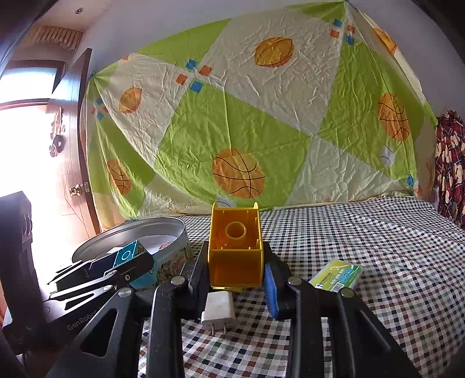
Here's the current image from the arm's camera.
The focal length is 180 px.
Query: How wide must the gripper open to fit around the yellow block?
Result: About 1.2 inches
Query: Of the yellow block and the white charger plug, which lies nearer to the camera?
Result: The yellow block
